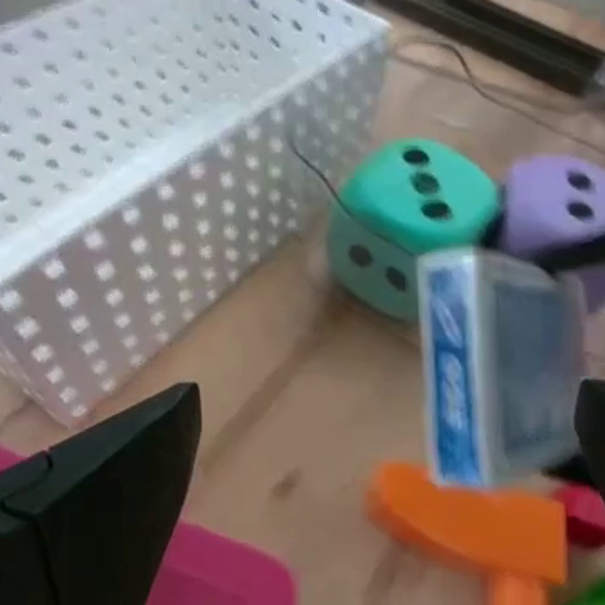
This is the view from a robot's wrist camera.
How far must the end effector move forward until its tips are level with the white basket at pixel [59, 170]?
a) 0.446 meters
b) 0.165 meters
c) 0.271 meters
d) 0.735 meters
c
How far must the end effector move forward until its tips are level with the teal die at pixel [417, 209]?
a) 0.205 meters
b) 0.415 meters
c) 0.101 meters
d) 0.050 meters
a
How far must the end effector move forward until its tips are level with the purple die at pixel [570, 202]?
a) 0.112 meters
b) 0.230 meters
b
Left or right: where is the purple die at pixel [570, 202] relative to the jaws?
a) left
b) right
b
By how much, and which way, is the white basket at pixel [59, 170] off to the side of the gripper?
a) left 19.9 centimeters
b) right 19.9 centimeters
a
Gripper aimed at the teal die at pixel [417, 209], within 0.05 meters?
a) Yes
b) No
a
